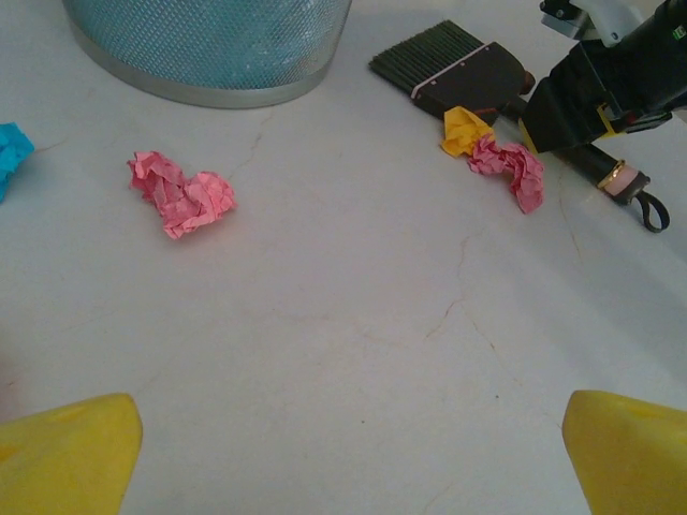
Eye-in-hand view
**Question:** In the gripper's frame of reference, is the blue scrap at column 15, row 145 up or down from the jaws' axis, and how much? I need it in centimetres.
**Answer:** Shift 2.8 centimetres up.

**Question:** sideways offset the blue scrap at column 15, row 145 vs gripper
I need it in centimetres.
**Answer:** For the blue scrap at column 15, row 145: 18.2 centimetres left.

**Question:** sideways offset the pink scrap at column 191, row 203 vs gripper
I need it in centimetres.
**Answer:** For the pink scrap at column 191, row 203: 8.7 centimetres left.

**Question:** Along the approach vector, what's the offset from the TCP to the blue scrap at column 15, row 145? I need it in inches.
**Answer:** 6.3 inches.

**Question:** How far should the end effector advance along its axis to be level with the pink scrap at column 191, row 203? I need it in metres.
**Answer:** About 0.154 metres.

